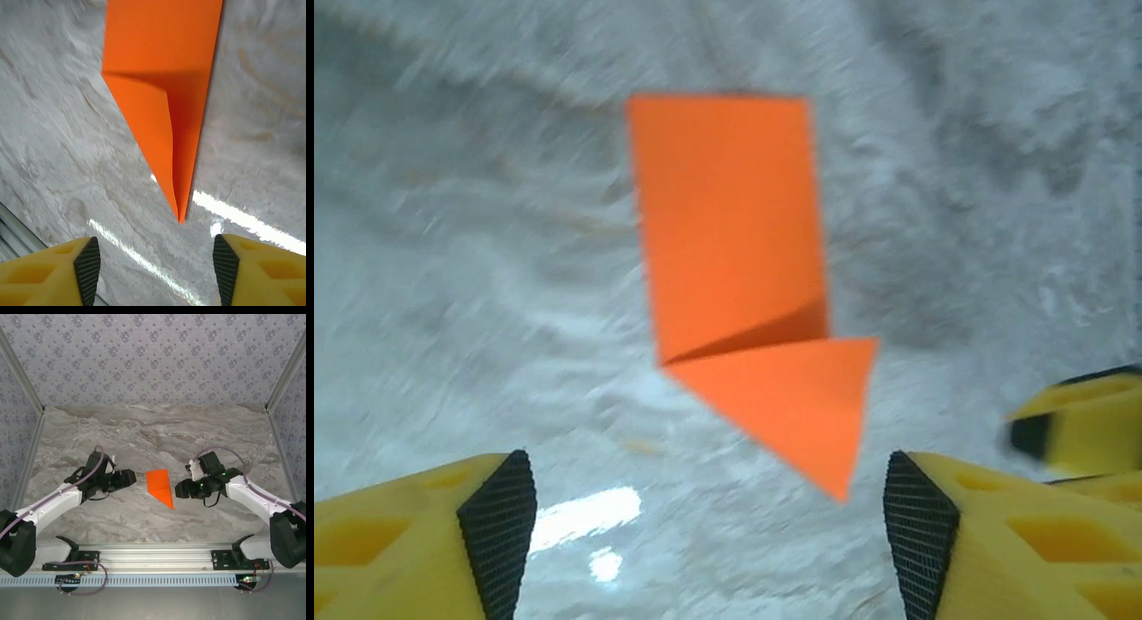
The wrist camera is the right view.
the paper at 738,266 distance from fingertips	15 centimetres
